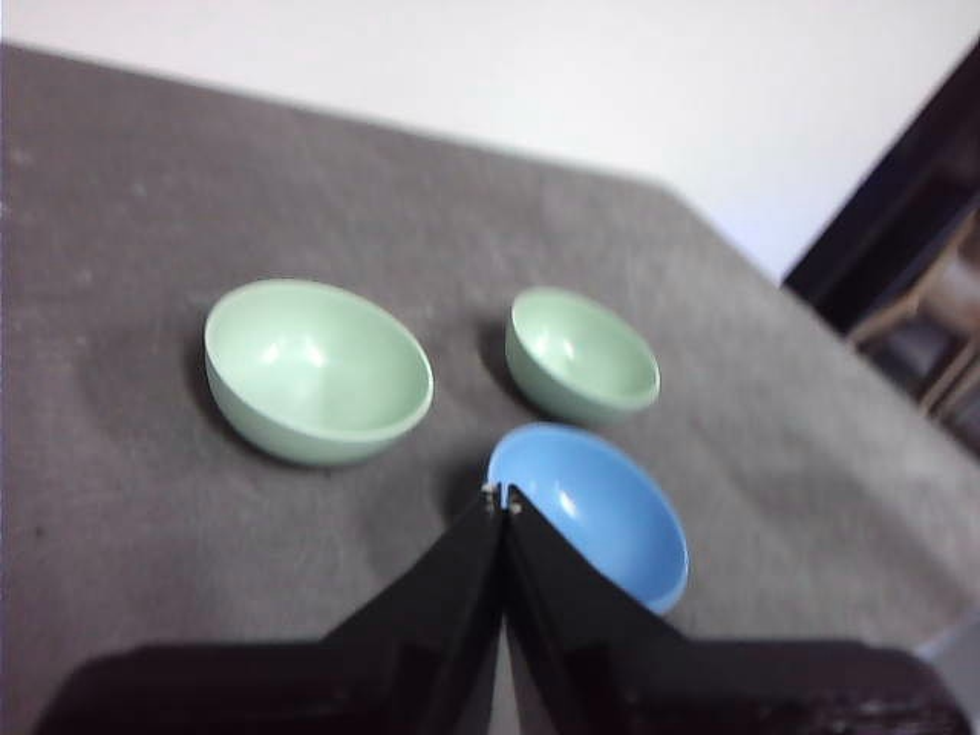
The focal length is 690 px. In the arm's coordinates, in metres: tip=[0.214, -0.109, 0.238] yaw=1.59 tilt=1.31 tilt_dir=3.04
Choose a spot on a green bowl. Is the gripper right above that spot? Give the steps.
Green bowl: at (317, 375)
Spot straight below the gripper: below the image
Error right in the image ~ -0.039 m
Error up in the image ~ 0.283 m
Image right, in the arm's axes = (cos(yaw), sin(yaw)) = (cos(1.59), sin(1.59)) = (-0.019, 1.000)
Image up, in the arm's axes = (-sin(yaw), cos(yaw)) = (-1.000, -0.019)
Move = error right * image right + error up * image up = -0.039 * (-0.019, 1.000) + 0.283 * (-1.000, -0.019) = (-0.282, -0.044) m
Goal = tip + move = (0.214, -0.109) + (-0.282, -0.044) = (-0.068, -0.153) m
Length of the move = sqrt((-0.282)**2 + (-0.044)**2) = 0.285 m
Lined up (within 0.02 m)? 0.285 >= 0.02, so no
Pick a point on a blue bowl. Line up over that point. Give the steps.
Blue bowl: at (604, 504)
Spot straight below the gripper: below the image
Error right in the image ~ 0.169 m
Error up in the image ~ 0.234 m
Image right, in the arm's axes = (cos(yaw), sin(yaw)) = (cos(1.59), sin(1.59)) = (-0.019, 1.000)
Image up, in the arm's axes = (-sin(yaw), cos(yaw)) = (-1.000, -0.019)
Move = error right * image right + error up * image up = 0.169 * (-0.019, 1.000) + 0.234 * (-1.000, -0.019) = (-0.237, 0.165) m
Goal = tip + move = (0.214, -0.109) + (-0.237, 0.165) = (-0.023, 0.056) m
Length of the move = sqrt((-0.237)**2 + 0.165**2) = 0.289 m
Lined up to begin with (within 0.02 m)? 0.289 >= 0.02, so no
